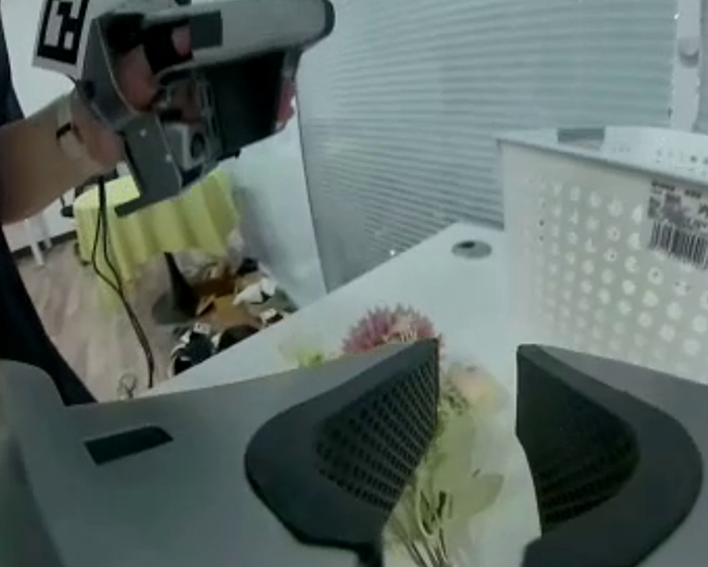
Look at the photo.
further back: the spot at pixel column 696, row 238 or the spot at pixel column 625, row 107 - The spot at pixel column 625, row 107
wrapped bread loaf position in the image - Not in frame
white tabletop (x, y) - column 459, row 272
